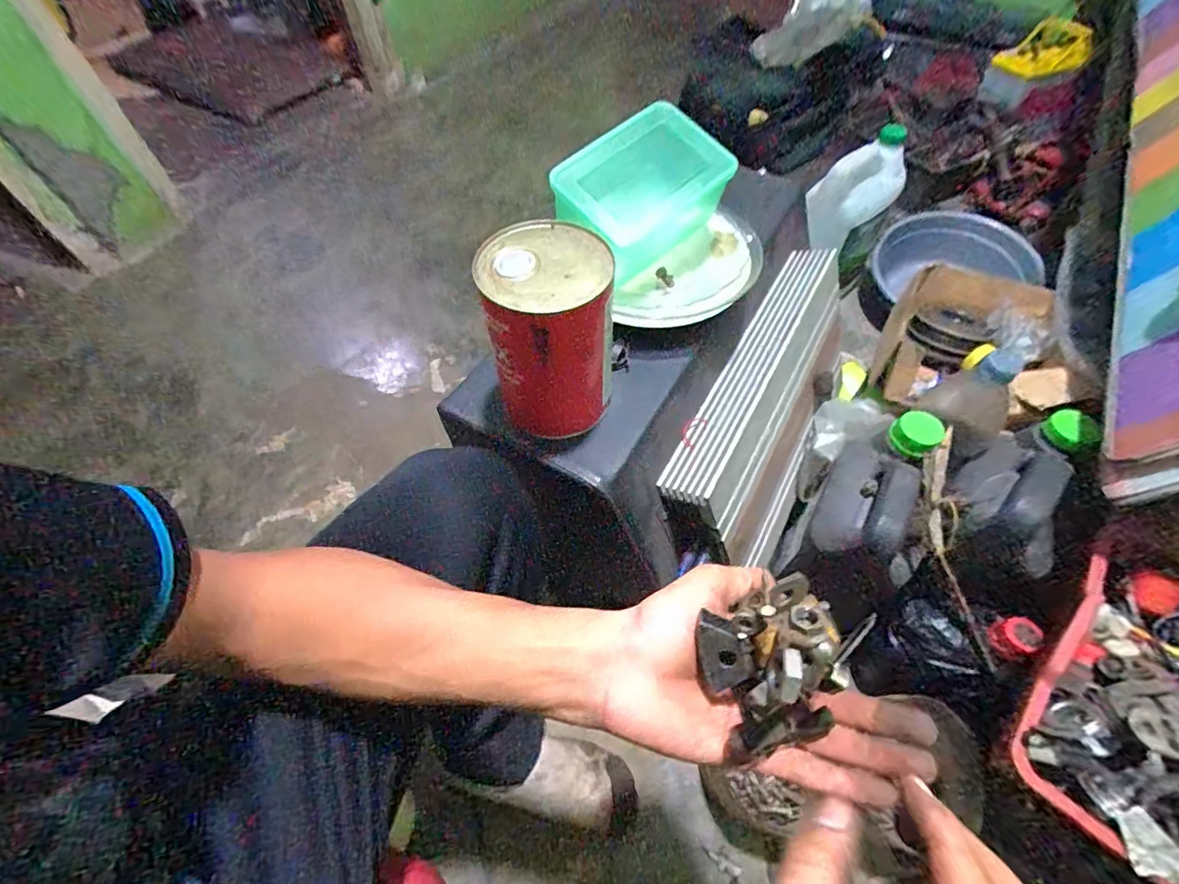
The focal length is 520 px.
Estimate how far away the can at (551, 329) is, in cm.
43.2
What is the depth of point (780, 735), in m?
0.255
